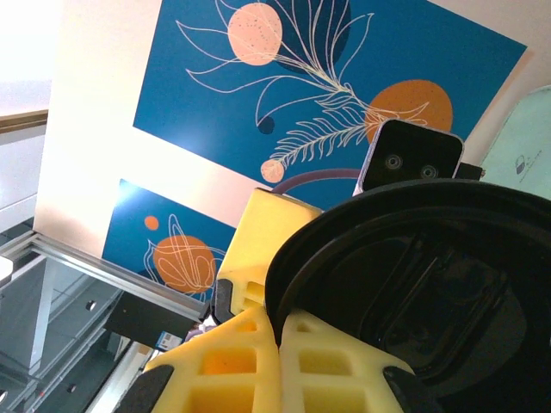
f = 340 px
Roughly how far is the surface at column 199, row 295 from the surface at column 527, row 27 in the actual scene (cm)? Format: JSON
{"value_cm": 84.7}
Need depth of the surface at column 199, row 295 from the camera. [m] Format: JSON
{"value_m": 0.849}
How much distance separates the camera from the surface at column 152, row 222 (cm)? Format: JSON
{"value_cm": 78.5}
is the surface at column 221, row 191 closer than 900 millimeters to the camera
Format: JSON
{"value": true}
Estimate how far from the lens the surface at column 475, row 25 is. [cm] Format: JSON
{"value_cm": 55.5}
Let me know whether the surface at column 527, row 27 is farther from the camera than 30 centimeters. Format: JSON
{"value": true}
